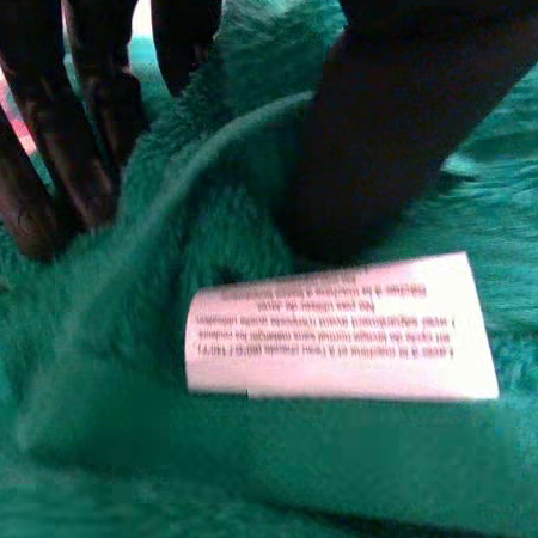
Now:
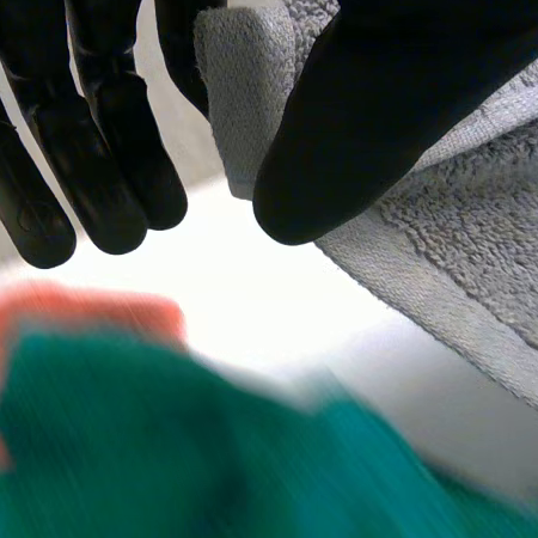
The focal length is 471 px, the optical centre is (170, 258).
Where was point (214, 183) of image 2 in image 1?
hidden
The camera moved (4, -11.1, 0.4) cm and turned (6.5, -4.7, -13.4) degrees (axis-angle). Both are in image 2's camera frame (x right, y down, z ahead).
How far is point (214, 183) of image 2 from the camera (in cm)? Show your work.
In image 1: hidden, so can't triangulate
Estimated depth ≈ 65.8 cm
